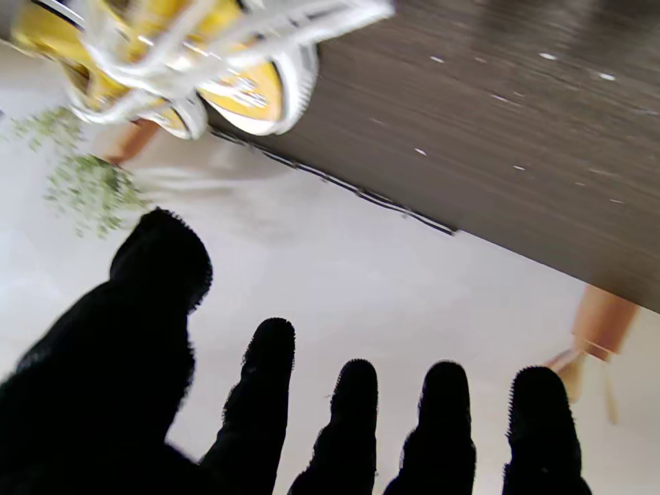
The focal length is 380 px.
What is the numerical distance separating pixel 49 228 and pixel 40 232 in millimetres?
13

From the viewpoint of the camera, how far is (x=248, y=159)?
1.746 feet

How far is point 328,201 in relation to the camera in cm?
51.1

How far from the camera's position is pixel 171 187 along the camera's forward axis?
0.53 metres

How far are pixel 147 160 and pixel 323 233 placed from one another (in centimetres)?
27.6

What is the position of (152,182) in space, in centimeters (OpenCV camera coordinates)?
(-25.0, -9.1, 53.2)

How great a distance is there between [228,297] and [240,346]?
6.7 cm

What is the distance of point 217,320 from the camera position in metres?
0.49

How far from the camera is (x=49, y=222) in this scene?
0.52 meters

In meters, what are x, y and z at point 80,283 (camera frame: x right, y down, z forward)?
(-0.340, 0.049, 0.502)

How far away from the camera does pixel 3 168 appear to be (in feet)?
1.78

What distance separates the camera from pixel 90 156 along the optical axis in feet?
1.79

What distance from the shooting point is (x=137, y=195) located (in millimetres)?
529

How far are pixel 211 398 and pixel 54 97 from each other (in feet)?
1.67

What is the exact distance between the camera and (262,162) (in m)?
0.53

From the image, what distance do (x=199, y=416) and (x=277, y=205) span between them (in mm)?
292

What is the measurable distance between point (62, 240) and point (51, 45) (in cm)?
31.2

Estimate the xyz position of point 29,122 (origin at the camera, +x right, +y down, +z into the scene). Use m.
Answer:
(-0.451, -0.187, 0.563)
